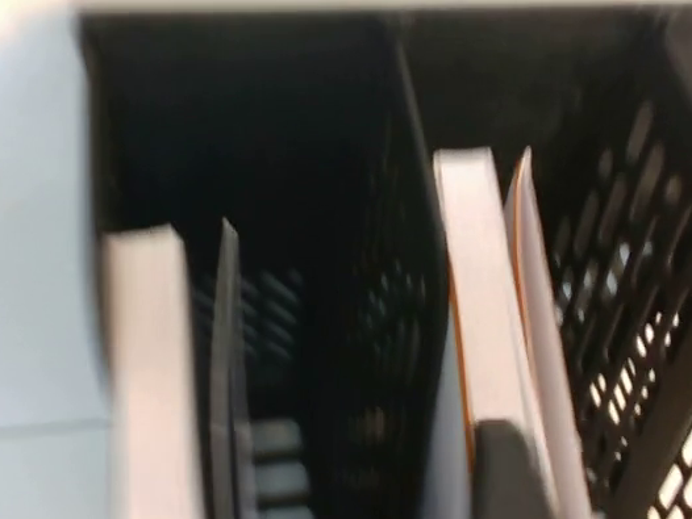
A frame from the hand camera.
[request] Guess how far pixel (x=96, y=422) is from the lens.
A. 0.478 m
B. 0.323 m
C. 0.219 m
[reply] A
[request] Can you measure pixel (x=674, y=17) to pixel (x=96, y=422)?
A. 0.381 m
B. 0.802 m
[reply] A
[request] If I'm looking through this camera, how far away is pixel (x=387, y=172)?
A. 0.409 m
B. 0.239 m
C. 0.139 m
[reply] B
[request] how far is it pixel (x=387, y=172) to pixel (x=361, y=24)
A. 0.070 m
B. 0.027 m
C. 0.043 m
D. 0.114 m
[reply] C
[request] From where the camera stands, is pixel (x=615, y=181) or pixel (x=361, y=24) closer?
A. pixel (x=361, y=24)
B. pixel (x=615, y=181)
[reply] A
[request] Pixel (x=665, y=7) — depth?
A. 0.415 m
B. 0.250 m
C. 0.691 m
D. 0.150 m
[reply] B
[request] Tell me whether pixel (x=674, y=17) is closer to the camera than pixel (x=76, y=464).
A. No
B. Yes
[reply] B
